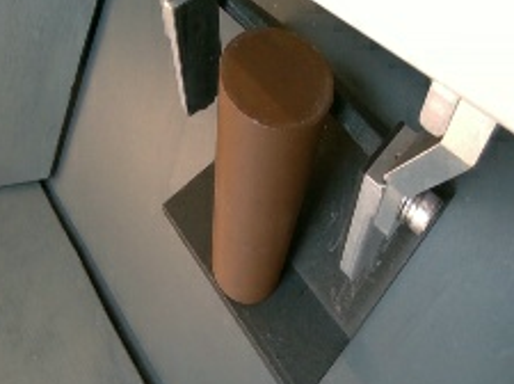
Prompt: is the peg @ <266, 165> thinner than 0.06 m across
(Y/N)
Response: Y

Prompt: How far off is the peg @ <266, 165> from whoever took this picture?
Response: roughly 0.123 m

